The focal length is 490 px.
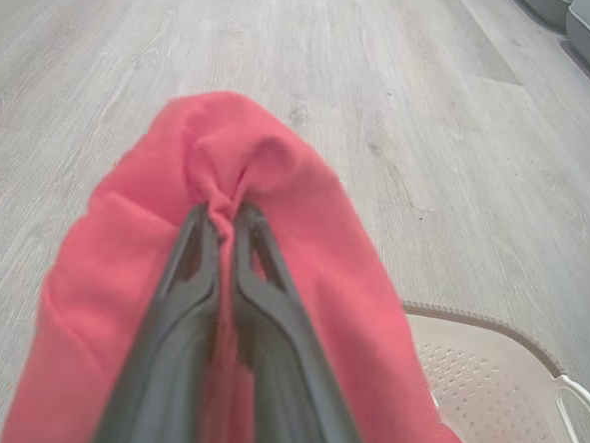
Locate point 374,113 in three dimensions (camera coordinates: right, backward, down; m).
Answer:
(0.181, -1.121, -0.249)

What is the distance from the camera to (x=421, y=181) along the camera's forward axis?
0.98 m

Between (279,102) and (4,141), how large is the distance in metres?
0.56

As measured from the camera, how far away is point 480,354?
0.57 m

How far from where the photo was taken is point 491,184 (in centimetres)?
102.3

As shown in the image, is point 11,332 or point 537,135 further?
point 537,135

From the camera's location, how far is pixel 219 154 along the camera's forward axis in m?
0.10

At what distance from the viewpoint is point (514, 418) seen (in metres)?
0.56

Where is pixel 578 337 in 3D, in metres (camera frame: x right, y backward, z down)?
(0.418, -0.791, 0.169)

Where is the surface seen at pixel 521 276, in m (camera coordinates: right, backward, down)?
(0.366, -0.853, 0.086)

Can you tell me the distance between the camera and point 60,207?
2.310 ft

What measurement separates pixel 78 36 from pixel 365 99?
699mm

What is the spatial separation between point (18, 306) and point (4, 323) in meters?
0.03

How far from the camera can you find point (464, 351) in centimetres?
57.5

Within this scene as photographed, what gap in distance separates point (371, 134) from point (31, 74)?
2.377 ft

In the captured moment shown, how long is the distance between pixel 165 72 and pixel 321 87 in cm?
37.1

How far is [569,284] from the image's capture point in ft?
2.85

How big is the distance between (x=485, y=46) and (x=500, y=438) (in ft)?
4.47

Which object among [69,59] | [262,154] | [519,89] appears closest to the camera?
[262,154]

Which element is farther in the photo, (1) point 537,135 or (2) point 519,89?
(2) point 519,89

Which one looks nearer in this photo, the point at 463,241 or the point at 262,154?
the point at 262,154

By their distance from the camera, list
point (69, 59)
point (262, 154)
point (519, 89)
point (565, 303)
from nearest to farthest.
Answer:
point (262, 154), point (565, 303), point (69, 59), point (519, 89)

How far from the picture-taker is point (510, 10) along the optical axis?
1946 mm
